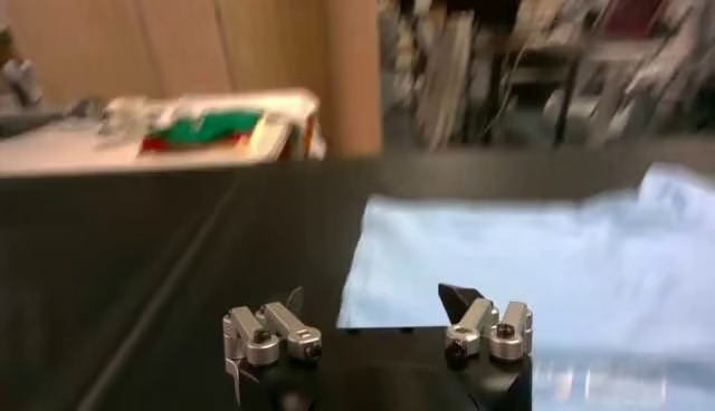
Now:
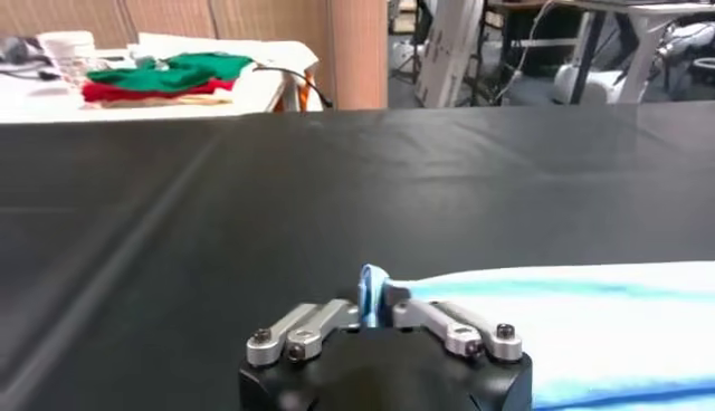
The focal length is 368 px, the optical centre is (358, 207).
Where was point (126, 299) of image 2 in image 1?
[191, 285]
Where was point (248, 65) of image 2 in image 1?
[261, 120]
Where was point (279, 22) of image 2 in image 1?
[287, 72]
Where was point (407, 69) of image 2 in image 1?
[406, 105]
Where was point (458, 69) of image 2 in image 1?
[451, 105]
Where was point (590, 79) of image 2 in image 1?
[571, 114]
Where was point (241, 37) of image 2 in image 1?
[254, 80]
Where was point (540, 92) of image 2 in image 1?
[530, 121]
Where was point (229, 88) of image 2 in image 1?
[247, 141]
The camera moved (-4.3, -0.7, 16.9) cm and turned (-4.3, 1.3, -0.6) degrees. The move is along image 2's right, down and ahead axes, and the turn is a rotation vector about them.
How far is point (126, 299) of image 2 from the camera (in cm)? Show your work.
In image 1: (191, 285)
Lens distortion: small
Without the rotation = (191, 285) rotated by (4.3, -1.3, 0.6) degrees = (182, 255)
Shift in x = 182 - 126 = 56 px
Pixels from centre = 182 - 358 = -176 px
Depth = (focal length × move right - pixels from centre × move ahead) / shift = (368 × (-4.3) - (-176) × 16.9) / 56 = (-1582.4 - (-2974.4)) / 56 = 1392 / 56 = 24.9 cm
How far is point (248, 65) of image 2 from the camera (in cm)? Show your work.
In image 1: (261, 120)
Lens distortion: small
Without the rotation = (261, 120) rotated by (4.3, -1.3, 0.6) degrees = (251, 89)
Shift in y = 89 - 65 = 24 px
Pixels from centre = 89 - 207 = -118 px
Depth = (focal length × move down - pixels from centre × move ahead) / shift = (368 × (-0.7) - (-118) × 16.9) / 24 = (-257.6 - (-1994.2)) / 24 = 1736.6 / 24 = 72.4 cm
